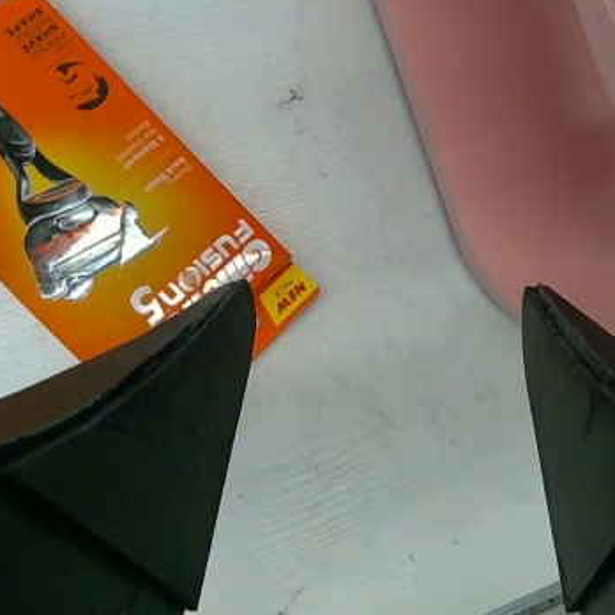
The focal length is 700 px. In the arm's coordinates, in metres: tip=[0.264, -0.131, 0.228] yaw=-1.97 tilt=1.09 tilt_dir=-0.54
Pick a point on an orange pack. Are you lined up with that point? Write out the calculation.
Orange pack: at (30, 147)
Where the gripper would land if lowered vertically: (296, 323)
Gap right in the image ≈ -0.125 m
Gap up in the image ≈ 0.074 m
Image right, in the arm's axes = (cos(yaw), sin(yaw)) = (cos(-1.97), sin(-1.97)) = (-0.389, -0.921)
Image up, in the arm's axes = (-sin(yaw), cos(yaw)) = (0.921, -0.389)
Move = gap right × image right + gap up × image up = -0.125 × (-0.389, -0.921) + 0.074 × (0.921, -0.389) = (0.117, 0.086) m
Target = tip + move = (0.264, -0.131) + (0.117, 0.086) = (0.381, -0.045) m
Distance to move = √(0.117² + 0.086²) = 0.145 m
Lined up (within 0.02 m)? 0.145 ≥ 0.02, so no
